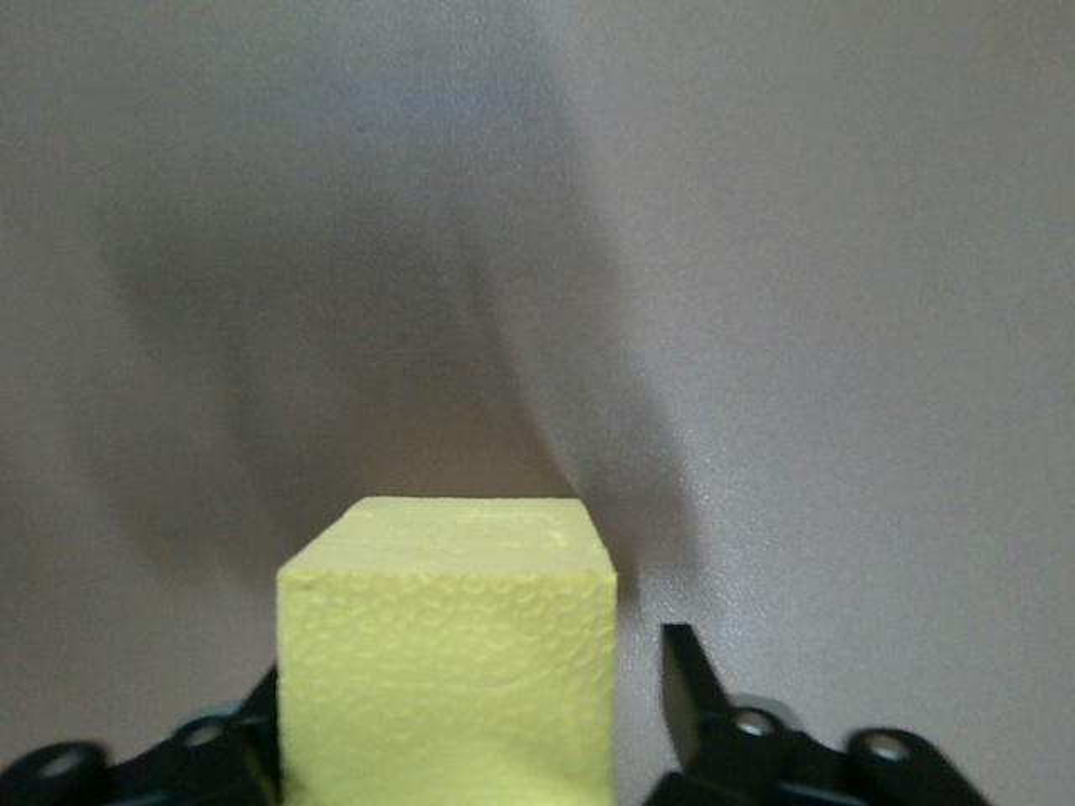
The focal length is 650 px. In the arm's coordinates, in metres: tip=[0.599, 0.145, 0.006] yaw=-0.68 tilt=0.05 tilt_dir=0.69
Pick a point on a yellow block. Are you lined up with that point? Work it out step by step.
Yellow block: pixel (445, 655)
Going straight down, the gripper lands at: (498, 642)
Error right in the picture ≈ -0.006 m
Error up in the picture ≈ 0.023 m
Picture right, in the arm's axes = (cos(yaw), sin(yaw)) = (cos(-0.68), sin(-0.68)) = (0.778, -0.629)
Picture up, in the arm's axes = (-sin(yaw), cos(yaw)) = (0.629, 0.778)
Move = error right × picture right + error up × picture up = -0.006 × (0.778, -0.629) + 0.023 × (0.629, 0.778) = (0.010, 0.022) m
Target = tip + move = (0.599, 0.145) + (0.010, 0.022) = (0.609, 0.167) m
Length of the move = √(0.010² + 0.022²) = 0.024 m
Lined up (within 0.02 m)? 0.024 ≥ 0.02, so no
